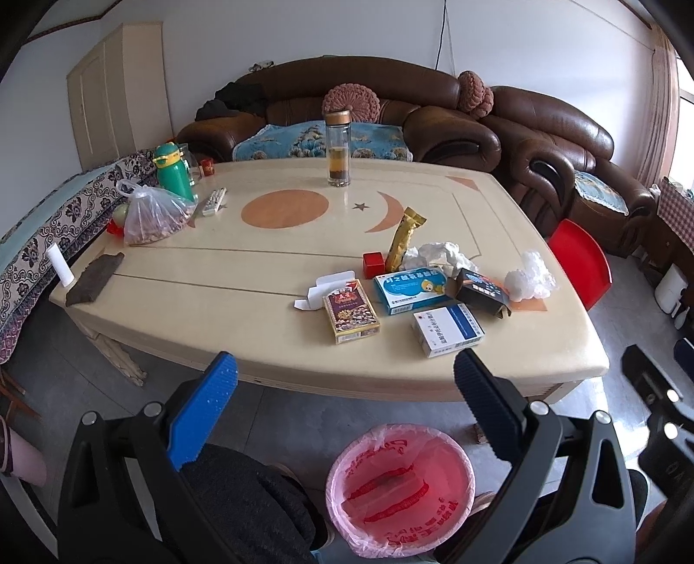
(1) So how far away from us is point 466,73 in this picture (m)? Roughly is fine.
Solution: 1.32 m
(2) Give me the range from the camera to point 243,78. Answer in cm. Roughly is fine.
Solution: 150 cm
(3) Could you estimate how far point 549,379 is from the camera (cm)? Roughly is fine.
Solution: 28 cm
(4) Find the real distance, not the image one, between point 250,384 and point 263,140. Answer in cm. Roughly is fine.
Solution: 124 cm
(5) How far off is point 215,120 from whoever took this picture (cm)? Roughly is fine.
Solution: 125 cm
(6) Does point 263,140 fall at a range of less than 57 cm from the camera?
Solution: Nope
